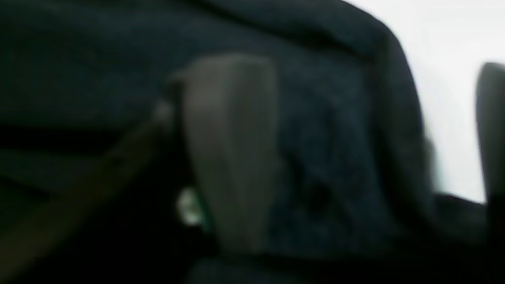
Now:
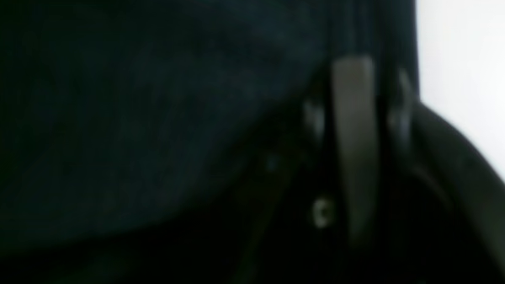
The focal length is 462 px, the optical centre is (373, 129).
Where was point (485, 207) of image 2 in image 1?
on the gripper
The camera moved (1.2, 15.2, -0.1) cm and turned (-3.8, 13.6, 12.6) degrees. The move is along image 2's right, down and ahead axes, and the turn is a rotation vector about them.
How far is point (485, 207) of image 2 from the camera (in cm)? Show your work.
In image 1: it moves with the camera, so can't triangulate
Estimated depth: about 7.1 cm
